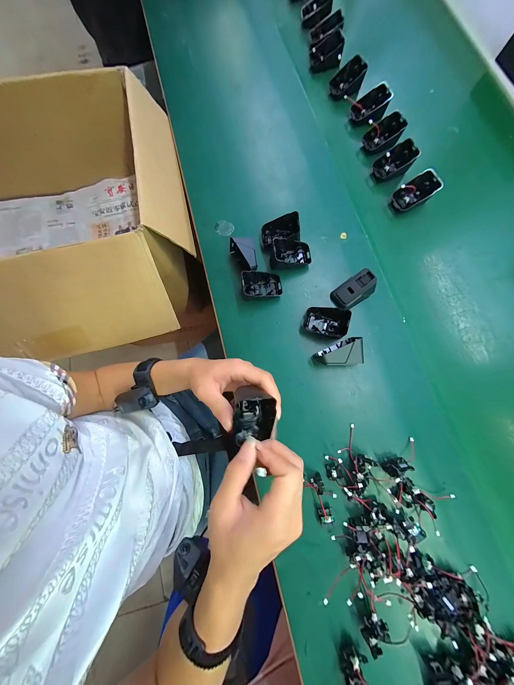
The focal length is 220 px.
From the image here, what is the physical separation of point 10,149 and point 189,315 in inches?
22.28

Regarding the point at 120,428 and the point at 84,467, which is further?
the point at 120,428

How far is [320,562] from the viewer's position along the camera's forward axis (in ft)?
0.978

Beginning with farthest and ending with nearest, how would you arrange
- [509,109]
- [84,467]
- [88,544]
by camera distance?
[509,109] > [84,467] > [88,544]

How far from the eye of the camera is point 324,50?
463 mm

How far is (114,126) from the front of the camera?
0.514 m

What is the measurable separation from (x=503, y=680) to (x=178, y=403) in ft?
1.822

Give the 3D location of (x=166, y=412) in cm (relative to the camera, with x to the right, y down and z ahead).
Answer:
(-18.4, 14.3, 44.6)

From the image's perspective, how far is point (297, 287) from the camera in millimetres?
387

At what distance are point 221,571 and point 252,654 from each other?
75.0 centimetres

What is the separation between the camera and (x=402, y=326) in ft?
1.211

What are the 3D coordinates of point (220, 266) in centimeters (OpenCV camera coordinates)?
(-7.0, -14.7, 42.0)

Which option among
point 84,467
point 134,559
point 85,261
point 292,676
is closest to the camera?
point 134,559

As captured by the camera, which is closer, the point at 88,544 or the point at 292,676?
the point at 88,544

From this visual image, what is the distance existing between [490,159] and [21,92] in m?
1.156

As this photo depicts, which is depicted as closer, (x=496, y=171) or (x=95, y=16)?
(x=496, y=171)

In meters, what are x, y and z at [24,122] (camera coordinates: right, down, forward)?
(-0.514, -0.486, 0.484)

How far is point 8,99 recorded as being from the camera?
444mm

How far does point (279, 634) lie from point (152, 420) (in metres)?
0.671

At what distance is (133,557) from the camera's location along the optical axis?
26.6cm

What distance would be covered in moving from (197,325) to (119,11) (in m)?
1.022

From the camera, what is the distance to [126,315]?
16.16 inches

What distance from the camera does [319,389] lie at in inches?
13.75
